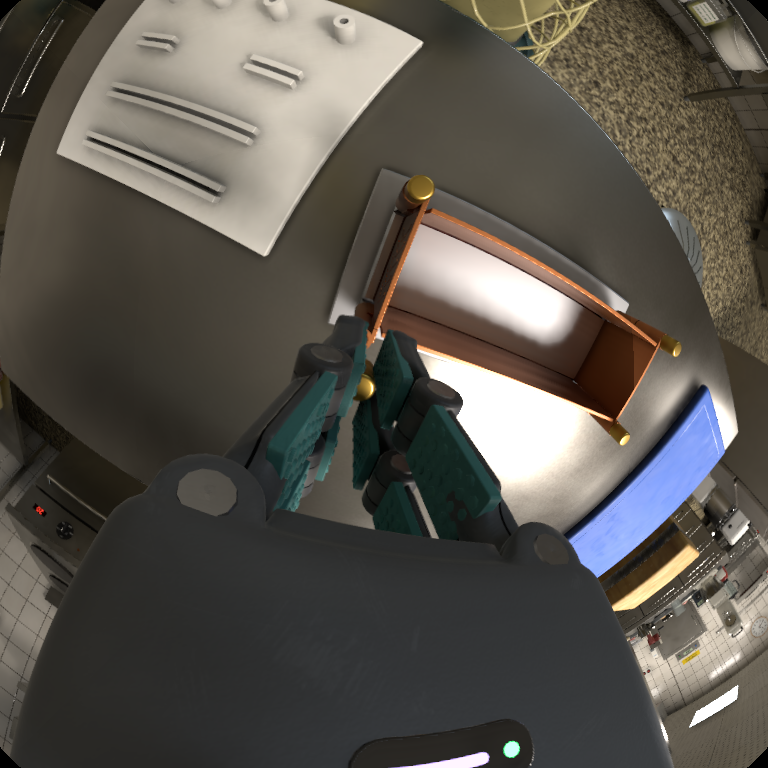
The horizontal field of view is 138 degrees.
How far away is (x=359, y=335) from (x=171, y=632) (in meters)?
0.101

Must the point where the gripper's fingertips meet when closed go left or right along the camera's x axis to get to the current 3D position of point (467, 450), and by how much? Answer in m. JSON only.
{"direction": "right", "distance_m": 0.029}

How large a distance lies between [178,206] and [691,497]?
4257 millimetres

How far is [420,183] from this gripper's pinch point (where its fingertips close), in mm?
106

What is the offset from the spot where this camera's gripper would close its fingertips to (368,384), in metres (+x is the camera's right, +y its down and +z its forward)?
(0.004, -0.004, 0.003)

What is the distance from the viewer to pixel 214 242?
0.236 m

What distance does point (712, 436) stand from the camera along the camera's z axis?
15.01 inches

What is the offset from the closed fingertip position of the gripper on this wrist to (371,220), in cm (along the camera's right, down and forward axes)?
(0.0, -13.4, 10.1)

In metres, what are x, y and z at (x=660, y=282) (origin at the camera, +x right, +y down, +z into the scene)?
(0.333, -0.122, 0.268)

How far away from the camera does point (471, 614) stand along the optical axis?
0.099 feet

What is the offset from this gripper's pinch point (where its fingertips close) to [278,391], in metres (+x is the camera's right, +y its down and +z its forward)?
(-0.096, 0.004, 0.179)

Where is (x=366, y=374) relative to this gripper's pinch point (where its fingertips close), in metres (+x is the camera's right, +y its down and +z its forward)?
(0.003, -0.008, 0.002)

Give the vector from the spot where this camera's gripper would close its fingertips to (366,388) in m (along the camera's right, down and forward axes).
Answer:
(0.003, -0.002, 0.004)

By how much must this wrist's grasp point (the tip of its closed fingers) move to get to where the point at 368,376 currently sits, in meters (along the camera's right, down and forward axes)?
(0.004, -0.007, 0.002)

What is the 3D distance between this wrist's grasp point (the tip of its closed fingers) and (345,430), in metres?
0.212

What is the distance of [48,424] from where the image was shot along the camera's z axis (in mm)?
1305

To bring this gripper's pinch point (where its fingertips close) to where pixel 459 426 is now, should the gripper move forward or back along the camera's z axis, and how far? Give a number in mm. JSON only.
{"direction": "back", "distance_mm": 50}

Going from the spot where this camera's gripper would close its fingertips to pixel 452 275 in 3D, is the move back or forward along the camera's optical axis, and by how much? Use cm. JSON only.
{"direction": "forward", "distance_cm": 11.5}

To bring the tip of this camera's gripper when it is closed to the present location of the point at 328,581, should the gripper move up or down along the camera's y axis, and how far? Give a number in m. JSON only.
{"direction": "down", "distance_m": 0.017}
